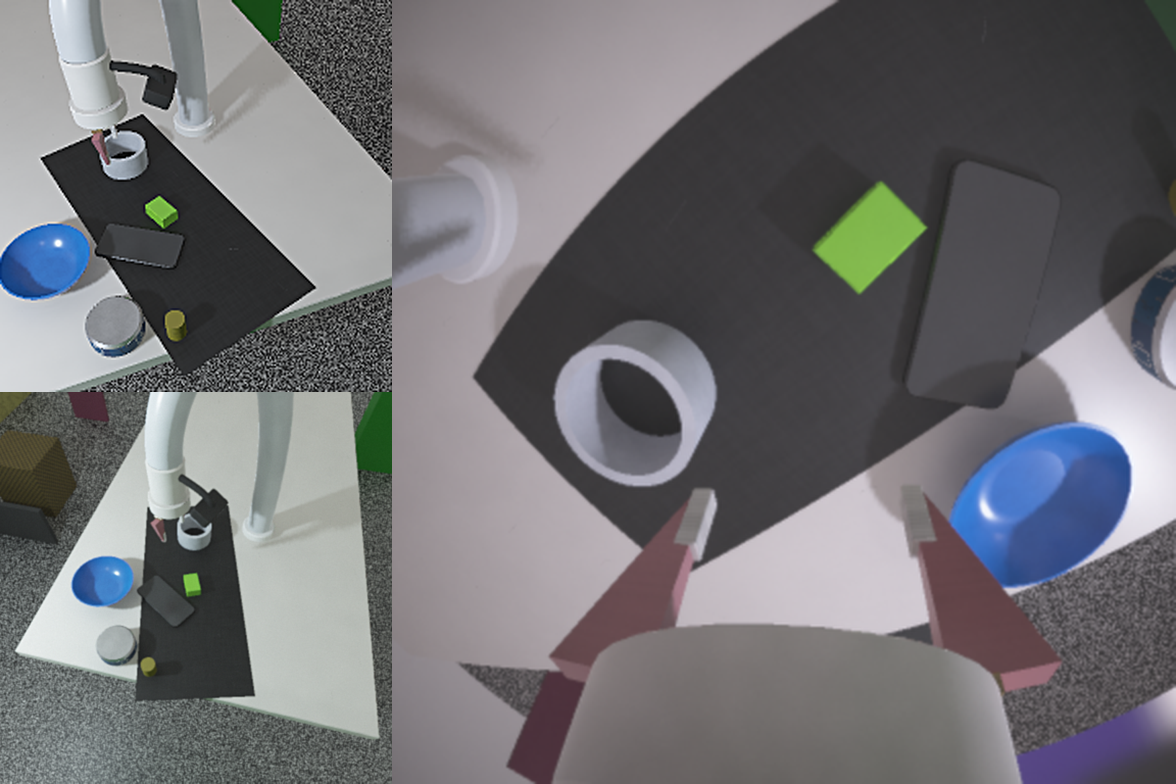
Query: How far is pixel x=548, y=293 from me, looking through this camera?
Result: It's about 264 mm away.
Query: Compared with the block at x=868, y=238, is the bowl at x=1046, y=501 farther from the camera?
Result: yes
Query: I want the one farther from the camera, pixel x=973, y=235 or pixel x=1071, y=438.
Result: The farther one is pixel x=1071, y=438.
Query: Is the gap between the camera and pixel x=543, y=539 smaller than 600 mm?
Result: yes
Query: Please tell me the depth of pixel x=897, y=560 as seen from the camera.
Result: I'd say 332 mm.
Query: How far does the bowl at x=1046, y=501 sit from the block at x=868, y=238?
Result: Straight line: 244 mm.
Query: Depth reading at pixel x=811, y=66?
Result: I'd estimate 195 mm.
